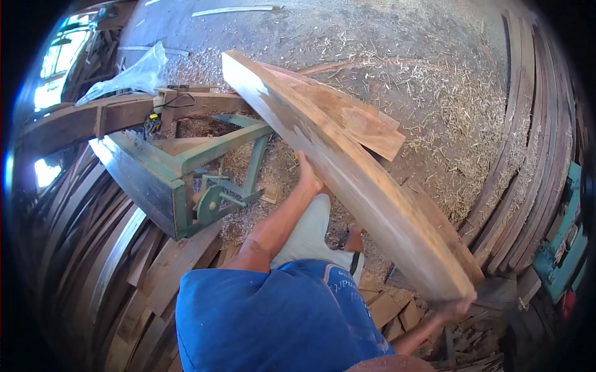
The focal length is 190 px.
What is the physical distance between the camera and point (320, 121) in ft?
1.503

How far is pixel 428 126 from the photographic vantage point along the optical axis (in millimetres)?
858

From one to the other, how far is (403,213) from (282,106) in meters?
0.435

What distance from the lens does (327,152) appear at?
0.478 meters

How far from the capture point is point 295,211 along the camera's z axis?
0.459 meters

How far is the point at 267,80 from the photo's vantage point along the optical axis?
20.87 inches

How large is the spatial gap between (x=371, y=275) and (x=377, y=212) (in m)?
1.141

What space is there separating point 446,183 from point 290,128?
3.308 feet

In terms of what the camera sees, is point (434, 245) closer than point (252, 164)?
Yes

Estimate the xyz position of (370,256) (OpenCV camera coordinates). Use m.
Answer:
(0.495, 0.483, 1.289)

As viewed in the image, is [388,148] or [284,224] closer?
[284,224]

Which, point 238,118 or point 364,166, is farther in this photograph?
point 238,118

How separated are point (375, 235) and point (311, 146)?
0.991 feet

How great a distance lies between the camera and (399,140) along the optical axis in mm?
787

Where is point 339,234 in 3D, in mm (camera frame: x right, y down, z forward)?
(250, 302, 1303)

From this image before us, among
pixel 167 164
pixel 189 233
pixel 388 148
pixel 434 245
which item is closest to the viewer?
pixel 434 245

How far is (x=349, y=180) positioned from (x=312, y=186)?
0.102 meters

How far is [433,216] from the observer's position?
0.893 meters

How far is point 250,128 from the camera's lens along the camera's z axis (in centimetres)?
76.8

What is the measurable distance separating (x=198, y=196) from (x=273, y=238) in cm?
33.4

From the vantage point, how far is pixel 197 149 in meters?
0.521

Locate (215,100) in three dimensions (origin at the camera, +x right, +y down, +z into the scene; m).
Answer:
(-0.389, -0.399, 0.706)

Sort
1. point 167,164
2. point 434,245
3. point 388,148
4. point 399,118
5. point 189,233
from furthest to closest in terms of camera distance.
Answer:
1. point 399,118
2. point 388,148
3. point 189,233
4. point 167,164
5. point 434,245
